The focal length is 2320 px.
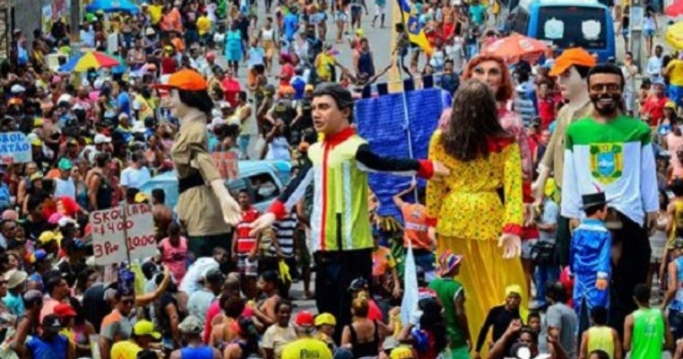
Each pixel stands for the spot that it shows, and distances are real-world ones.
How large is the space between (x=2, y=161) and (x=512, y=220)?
44.7ft

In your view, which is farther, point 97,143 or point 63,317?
point 97,143

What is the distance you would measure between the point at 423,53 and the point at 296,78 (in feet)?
29.6

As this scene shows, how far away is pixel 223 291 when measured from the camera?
17.9m

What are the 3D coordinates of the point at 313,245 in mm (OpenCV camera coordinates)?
(-171, 406, 14250)

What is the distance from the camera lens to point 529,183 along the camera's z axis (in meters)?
14.9

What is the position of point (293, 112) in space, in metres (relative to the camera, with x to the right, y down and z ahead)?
(-0.67, -0.94, 32.44)

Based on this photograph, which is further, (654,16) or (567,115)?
(654,16)

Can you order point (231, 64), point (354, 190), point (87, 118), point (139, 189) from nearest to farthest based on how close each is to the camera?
point (354, 190)
point (139, 189)
point (87, 118)
point (231, 64)

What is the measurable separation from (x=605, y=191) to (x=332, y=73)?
25.3 meters

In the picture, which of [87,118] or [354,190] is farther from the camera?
[87,118]

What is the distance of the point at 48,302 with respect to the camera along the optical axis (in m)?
17.5

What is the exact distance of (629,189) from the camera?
14.1 metres

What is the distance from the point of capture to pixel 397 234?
2123 cm

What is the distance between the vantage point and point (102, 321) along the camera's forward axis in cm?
1744

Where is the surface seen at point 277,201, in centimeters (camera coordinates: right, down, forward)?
(-39, 13, 1410)

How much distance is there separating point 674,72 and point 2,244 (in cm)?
1646

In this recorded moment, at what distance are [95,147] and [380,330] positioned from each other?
42.8 ft

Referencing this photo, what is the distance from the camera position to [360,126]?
59.9 ft

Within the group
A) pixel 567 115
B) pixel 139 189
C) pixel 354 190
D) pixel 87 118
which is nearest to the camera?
pixel 354 190

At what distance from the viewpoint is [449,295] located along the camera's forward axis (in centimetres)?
1405

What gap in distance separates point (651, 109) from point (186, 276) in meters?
14.5

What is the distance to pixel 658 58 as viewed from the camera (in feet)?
129
